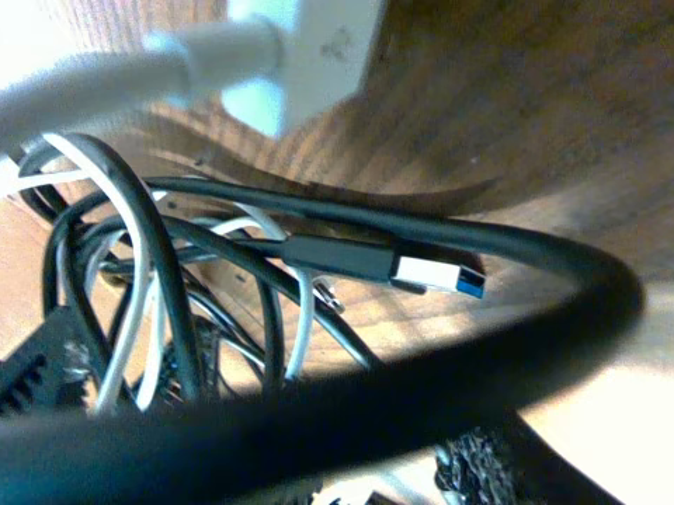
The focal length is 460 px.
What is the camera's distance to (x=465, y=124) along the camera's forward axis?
0.06 metres

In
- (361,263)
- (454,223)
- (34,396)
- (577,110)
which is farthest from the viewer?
(34,396)

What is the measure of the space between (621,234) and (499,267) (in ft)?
0.08

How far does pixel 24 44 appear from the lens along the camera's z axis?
0.542ft

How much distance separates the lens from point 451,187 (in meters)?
0.07

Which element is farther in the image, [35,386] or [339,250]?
[35,386]

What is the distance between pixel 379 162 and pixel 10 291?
3.053 feet

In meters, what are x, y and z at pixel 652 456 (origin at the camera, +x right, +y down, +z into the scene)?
(0.064, 0.042, 0.089)

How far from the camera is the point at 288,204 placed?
0.354 feet

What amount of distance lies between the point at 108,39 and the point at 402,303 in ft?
0.32

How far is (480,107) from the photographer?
5.7 centimetres

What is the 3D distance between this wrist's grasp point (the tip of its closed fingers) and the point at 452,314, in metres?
0.03

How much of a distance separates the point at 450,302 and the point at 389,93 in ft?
0.17

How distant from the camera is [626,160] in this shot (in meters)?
0.05

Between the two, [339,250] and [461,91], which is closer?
[461,91]

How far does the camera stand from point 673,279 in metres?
0.06

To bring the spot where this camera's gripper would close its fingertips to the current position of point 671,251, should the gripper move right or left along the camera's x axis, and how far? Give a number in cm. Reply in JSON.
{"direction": "right", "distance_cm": 3.5}

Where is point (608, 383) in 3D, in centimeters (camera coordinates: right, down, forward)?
(5.0, 2.4, 8.1)

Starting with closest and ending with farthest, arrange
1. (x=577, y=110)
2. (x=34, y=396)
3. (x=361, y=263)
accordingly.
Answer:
(x=577, y=110) → (x=361, y=263) → (x=34, y=396)

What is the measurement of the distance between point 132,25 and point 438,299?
0.298 ft

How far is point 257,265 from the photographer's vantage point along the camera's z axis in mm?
125

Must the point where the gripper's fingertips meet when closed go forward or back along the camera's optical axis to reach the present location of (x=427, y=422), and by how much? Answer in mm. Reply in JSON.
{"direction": "back", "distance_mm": 50}

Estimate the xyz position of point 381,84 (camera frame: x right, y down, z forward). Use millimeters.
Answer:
(7, -24, 66)

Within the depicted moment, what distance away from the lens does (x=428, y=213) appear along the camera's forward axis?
0.08 m

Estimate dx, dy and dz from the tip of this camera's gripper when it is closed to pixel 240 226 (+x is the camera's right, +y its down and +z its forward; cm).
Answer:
(-3.4, -4.2, 4.5)

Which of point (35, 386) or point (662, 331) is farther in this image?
point (35, 386)

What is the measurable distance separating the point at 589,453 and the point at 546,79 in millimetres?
97
